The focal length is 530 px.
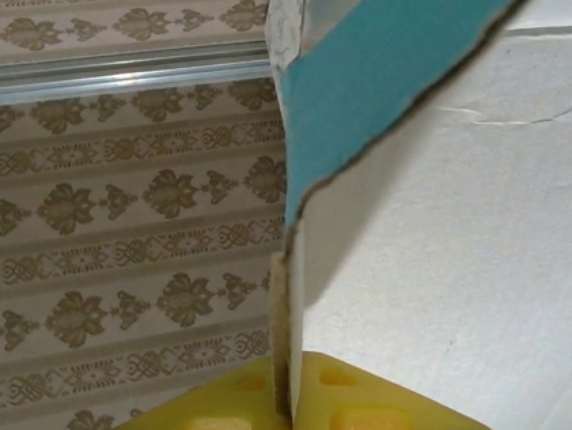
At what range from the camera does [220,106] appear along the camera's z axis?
75.5cm

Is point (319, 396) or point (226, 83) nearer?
point (319, 396)

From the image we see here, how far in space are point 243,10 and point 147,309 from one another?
0.40 metres

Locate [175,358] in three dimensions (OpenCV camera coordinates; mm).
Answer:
(-136, 176, 666)

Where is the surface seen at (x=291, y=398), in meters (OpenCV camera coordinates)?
(0.001, 0.025, 0.075)

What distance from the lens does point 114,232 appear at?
0.69 m

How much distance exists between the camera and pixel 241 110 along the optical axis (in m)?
0.76

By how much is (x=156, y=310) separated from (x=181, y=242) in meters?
0.09

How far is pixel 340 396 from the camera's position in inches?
3.00

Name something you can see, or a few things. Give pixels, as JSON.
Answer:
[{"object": "blue-and-white cardboard box", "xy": [552, 195]}]

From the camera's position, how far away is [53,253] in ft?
2.21

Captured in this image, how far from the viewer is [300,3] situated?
510 mm

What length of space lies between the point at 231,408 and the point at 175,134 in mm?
691

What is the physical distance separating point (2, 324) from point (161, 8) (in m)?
0.43

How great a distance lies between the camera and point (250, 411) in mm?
74

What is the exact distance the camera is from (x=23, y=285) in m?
0.66

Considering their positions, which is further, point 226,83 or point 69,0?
point 226,83
